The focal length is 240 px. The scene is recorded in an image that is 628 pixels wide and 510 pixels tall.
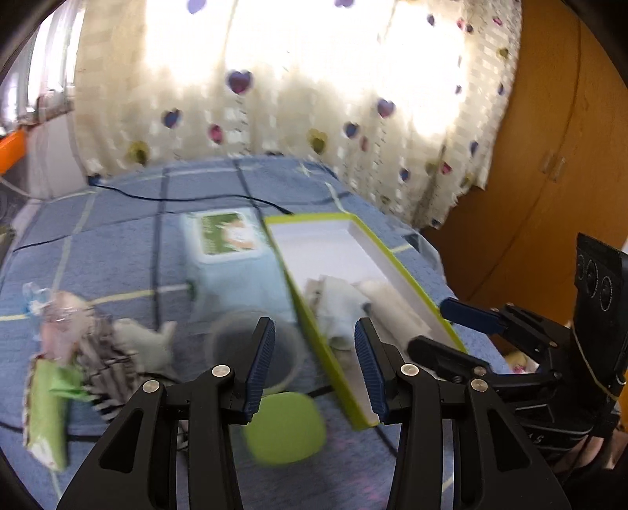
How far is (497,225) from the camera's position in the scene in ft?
2.449

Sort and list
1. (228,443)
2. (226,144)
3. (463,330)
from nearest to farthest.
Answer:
1. (228,443)
2. (463,330)
3. (226,144)

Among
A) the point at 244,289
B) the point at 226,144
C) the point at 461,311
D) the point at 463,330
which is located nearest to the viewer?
the point at 461,311

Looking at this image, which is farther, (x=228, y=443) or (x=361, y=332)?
(x=361, y=332)

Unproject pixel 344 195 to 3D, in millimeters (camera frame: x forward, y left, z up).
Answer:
(474, -65, 136)

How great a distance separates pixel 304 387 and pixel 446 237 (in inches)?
39.65

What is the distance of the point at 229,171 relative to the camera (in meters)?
0.482

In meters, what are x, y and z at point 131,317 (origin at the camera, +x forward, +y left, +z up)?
(0.202, 0.195, -0.059)

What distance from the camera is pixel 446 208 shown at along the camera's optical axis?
85.5cm

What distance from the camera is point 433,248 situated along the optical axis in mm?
767

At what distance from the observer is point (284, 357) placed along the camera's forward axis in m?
0.166

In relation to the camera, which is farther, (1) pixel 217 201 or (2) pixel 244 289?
(1) pixel 217 201

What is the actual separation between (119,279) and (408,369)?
1.029 feet

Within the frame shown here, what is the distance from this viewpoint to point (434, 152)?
740 millimetres

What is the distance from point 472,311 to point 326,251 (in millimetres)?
230

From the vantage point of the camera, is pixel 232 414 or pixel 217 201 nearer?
pixel 232 414

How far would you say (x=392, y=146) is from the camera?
693 mm

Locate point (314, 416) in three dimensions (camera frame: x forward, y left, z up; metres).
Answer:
(0.134, -0.002, -0.099)

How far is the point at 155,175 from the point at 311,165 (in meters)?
0.379

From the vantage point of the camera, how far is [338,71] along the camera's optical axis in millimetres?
462

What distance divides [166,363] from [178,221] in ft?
0.796

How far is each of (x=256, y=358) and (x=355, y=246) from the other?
31.3cm

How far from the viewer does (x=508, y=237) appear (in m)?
0.708
